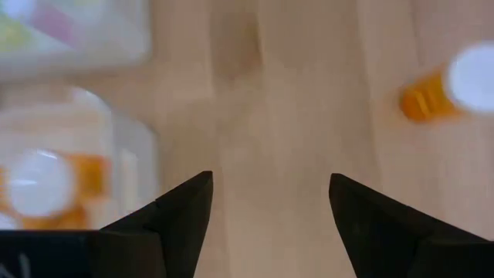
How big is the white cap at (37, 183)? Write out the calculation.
Real span ≈ 4.5 cm
Edge pixels: (6, 183), (73, 183)
Apparent span = 73 - 6 = 67 px
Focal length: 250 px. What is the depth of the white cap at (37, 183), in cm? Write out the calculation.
Distance from the camera = focal length · real span / apparent span = 250 · 4.5 / 67 = 16.8 cm
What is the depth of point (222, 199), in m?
0.223
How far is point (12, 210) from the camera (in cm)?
16.6
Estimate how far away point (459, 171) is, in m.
0.211
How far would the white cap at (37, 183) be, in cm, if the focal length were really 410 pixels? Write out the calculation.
Distance from the camera = focal length · real span / apparent span = 410 · 4.5 / 67 = 27.5 cm
